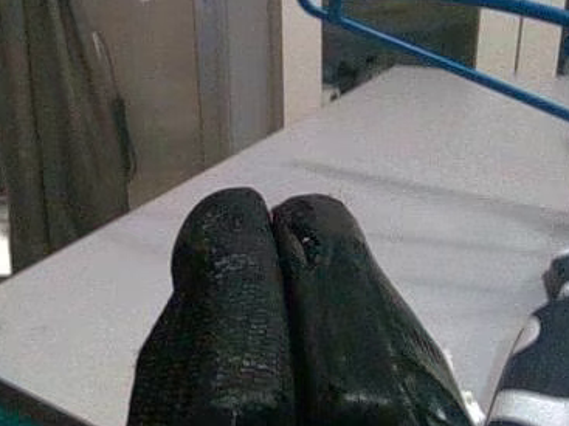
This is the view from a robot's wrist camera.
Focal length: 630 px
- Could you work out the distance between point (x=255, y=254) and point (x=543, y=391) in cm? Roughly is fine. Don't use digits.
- Twenty-one centimetres
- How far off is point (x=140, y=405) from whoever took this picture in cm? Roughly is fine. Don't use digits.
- Six centimetres
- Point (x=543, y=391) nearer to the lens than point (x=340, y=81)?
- Yes
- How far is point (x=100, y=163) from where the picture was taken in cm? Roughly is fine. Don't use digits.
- One hundred nineteen centimetres
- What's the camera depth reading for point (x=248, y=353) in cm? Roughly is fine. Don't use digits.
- Six centimetres
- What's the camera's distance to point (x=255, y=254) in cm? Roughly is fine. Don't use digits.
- Eight centimetres
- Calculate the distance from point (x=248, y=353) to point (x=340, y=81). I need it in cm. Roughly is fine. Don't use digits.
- Ninety-seven centimetres
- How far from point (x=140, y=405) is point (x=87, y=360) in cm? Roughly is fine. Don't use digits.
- Twenty-two centimetres
